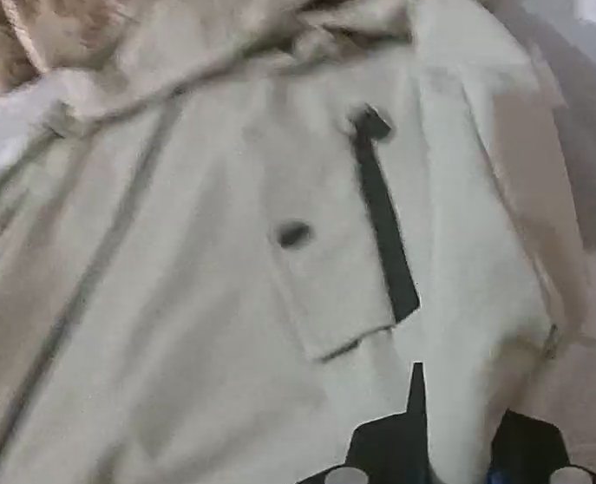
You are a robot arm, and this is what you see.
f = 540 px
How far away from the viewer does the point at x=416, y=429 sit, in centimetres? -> around 9.1 cm
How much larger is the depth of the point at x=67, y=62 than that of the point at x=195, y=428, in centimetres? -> around 59.7 cm
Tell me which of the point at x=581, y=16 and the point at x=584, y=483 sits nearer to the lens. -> the point at x=584, y=483
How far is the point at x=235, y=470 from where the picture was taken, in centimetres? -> around 17.2 cm
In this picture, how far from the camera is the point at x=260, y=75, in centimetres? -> around 35.2 cm
